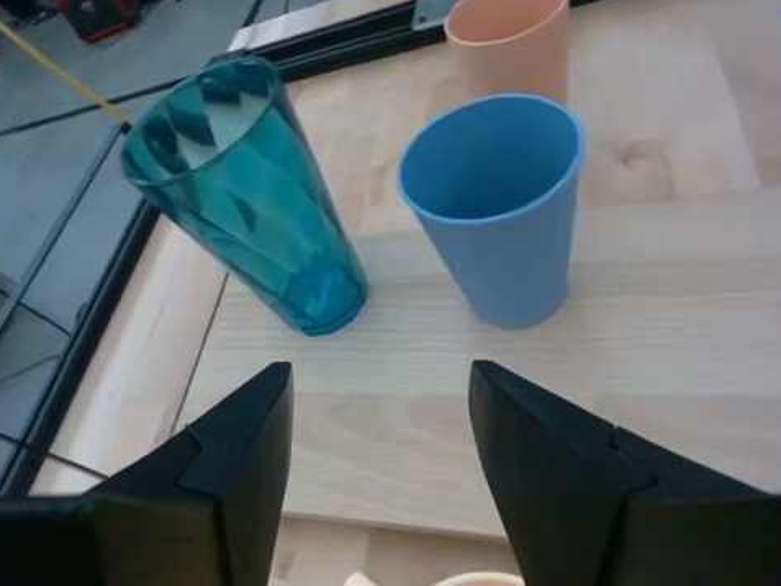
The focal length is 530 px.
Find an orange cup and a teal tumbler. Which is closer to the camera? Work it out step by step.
Orange cup: pixel (518, 48), depth ≈ 32.1 cm
Teal tumbler: pixel (220, 162), depth ≈ 22.7 cm
Compare the depths: 22.7 < 32.1
Closer: teal tumbler
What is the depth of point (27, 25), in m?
4.679
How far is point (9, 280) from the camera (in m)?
2.321
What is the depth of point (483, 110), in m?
0.260
